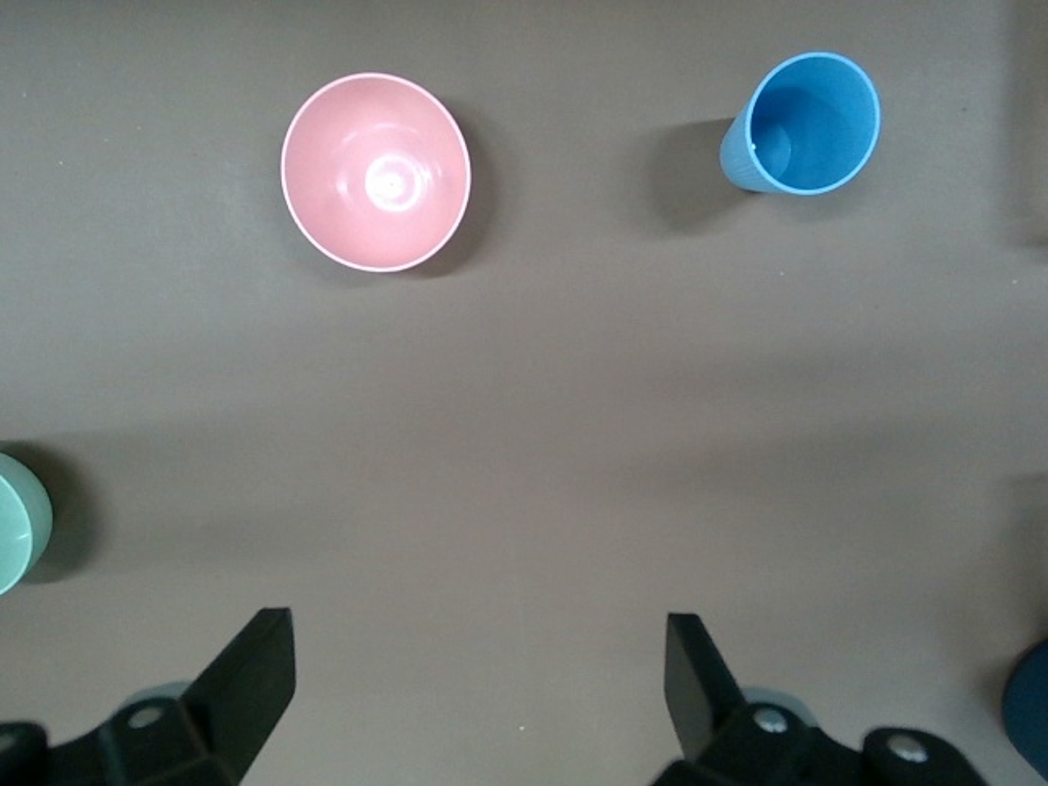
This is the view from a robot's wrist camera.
width across the pink bowl ... 13.5 cm.
camera-to-blue cup near (806, 131) distance ... 46.3 cm.
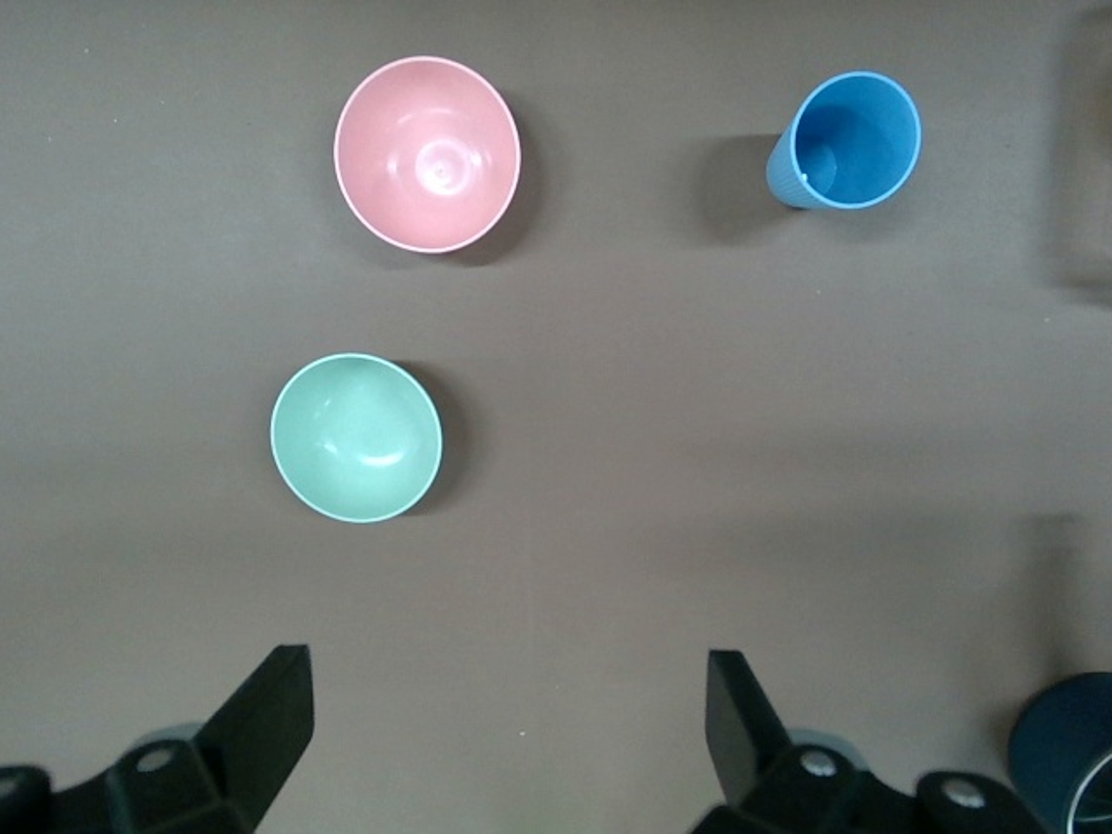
width across the green bowl near (357, 442) ... 13.7 cm.
camera-to-blue cup near (847, 152) distance ... 50.5 cm.
